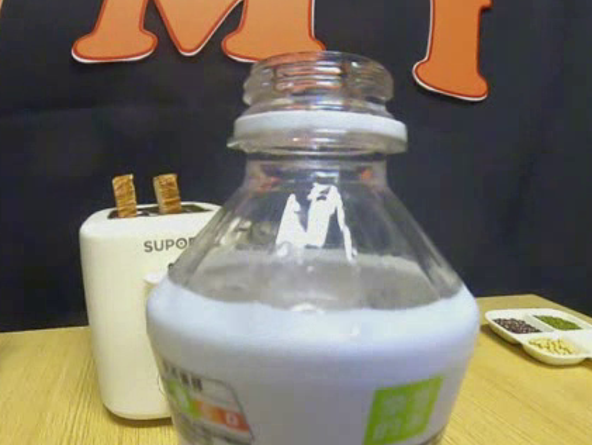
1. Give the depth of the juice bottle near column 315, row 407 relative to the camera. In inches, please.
2.4
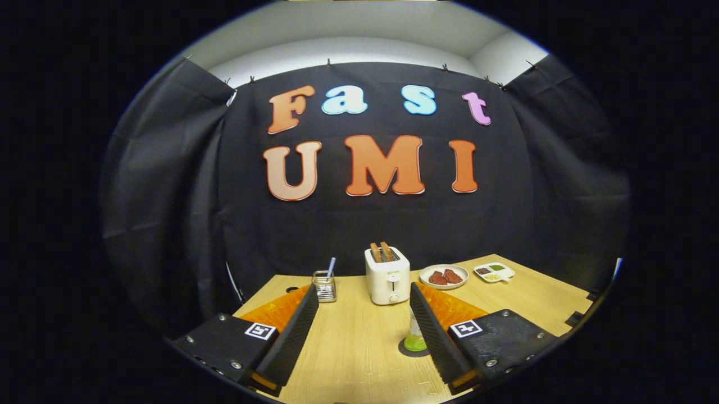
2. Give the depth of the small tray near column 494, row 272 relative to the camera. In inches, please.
21.6
